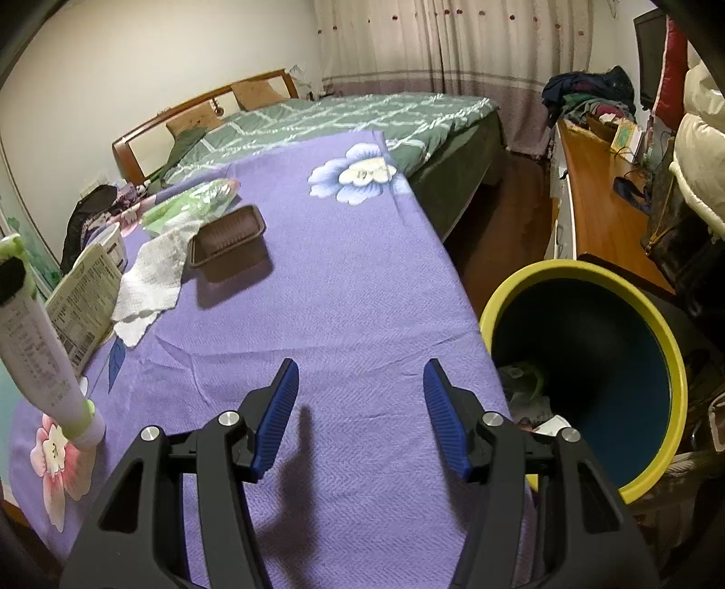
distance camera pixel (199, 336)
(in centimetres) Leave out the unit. 17.0
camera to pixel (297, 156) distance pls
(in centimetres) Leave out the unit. 35.2
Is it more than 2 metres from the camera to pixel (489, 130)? no
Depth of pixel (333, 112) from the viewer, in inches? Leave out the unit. 61.1
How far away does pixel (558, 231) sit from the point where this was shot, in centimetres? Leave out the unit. 69.6
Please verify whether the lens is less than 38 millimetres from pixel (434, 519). no
